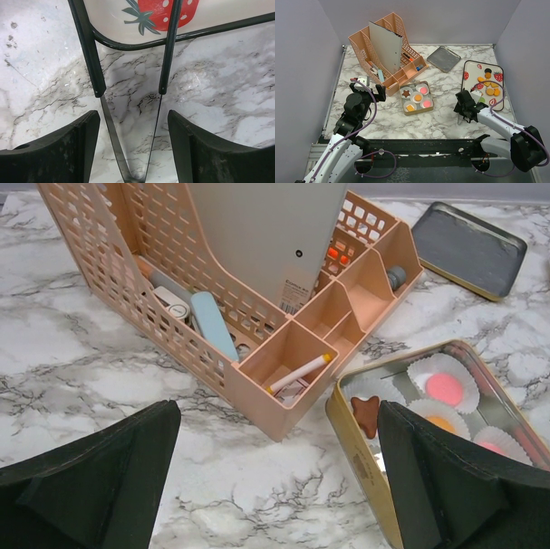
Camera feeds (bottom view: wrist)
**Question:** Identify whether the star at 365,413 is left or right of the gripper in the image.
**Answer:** For the star at 365,413, it's right.

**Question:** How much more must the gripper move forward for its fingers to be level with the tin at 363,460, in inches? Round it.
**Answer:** 3 inches more.

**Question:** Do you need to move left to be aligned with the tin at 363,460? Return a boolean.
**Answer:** False

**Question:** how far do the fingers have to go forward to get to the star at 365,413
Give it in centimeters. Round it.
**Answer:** Roughly 13 centimeters.

